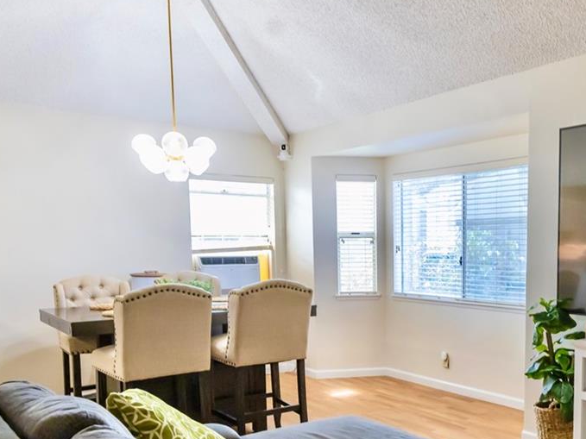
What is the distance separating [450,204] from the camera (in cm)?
526

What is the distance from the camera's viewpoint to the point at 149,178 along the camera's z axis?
581 centimetres

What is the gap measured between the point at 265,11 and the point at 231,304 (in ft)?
6.98

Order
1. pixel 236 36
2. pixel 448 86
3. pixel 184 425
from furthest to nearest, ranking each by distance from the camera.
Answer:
pixel 236 36
pixel 448 86
pixel 184 425

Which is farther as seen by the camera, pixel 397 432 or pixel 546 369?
pixel 546 369

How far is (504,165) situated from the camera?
15.4ft

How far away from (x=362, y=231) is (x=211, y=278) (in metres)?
1.66

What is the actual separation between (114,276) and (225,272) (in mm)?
1123

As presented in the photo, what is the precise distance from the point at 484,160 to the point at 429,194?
2.44ft

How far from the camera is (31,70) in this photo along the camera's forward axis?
5185 mm

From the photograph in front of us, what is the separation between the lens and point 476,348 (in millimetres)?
4866

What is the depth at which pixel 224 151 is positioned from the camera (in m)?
6.23

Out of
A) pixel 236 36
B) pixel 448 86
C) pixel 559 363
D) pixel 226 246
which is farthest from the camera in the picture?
pixel 226 246

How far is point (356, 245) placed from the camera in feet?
19.6

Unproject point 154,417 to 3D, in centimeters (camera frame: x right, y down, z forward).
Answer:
(-43, 64, 207)

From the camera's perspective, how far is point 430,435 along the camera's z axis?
3911 millimetres

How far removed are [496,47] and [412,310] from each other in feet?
8.84

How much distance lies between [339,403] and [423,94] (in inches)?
96.9

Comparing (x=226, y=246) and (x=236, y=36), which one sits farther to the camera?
(x=226, y=246)

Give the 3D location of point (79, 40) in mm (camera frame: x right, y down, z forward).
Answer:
(-1416, -1209, 5082)

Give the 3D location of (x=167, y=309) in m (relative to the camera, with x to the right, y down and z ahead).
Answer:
(-0.61, 0.47, 3.36)

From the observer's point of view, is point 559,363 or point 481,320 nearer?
point 559,363

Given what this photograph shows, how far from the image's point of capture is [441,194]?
5352mm
